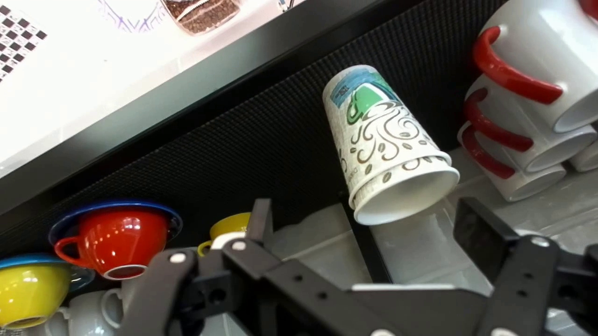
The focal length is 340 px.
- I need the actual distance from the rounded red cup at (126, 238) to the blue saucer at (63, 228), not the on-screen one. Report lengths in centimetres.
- I get 6.2 cm.
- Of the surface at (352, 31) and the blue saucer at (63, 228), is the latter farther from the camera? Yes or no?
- Yes
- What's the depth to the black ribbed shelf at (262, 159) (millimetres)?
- That's 389 mm.
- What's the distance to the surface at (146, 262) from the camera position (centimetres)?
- 37.6 cm.
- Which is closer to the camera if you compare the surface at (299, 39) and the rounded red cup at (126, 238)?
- the surface at (299, 39)
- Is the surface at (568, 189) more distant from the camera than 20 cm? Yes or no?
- Yes
